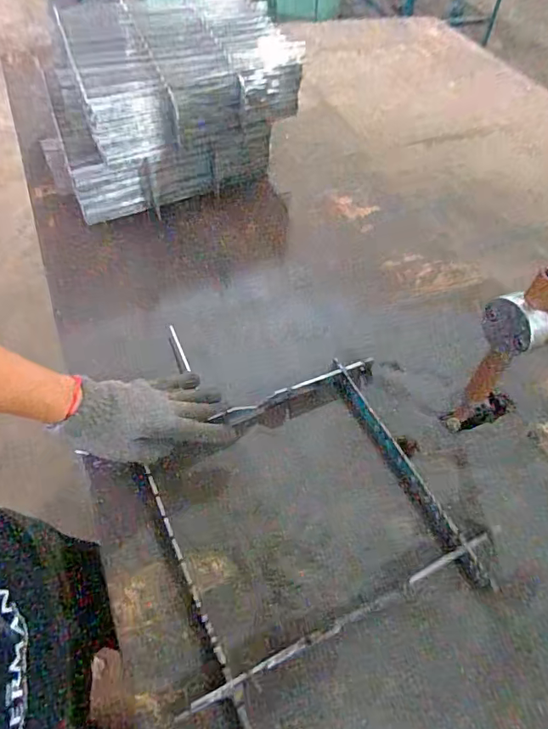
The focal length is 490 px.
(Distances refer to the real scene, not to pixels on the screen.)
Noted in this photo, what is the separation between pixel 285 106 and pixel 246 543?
0.74 metres

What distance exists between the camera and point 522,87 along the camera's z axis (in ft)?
3.96

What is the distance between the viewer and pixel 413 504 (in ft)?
1.80

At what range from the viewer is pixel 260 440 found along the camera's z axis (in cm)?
60.0

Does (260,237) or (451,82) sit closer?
(260,237)

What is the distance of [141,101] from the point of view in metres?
0.73

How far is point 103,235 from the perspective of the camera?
0.82 meters

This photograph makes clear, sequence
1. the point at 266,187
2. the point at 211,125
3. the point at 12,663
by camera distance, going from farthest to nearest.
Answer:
the point at 266,187, the point at 211,125, the point at 12,663

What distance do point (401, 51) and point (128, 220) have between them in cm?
93.7

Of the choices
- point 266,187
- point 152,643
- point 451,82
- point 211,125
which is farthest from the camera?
point 451,82

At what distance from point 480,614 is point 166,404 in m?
0.40

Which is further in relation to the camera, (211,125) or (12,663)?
(211,125)

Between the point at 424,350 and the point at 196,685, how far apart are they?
1.648 feet

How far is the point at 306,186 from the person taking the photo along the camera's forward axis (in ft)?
3.05

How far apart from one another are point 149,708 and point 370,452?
13.57 inches

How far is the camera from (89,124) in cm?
74.2

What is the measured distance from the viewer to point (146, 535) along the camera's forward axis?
0.51 meters

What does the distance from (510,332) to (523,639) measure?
11.64 inches

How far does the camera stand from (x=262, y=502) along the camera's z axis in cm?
56.0

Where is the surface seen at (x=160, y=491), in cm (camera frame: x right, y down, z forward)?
(-12.4, 14.0, 53.1)

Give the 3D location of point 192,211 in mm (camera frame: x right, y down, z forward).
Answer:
(-144, -269, 869)

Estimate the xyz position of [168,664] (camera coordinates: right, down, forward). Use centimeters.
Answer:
(-9.8, 28.0, 44.8)

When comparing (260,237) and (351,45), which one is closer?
(260,237)
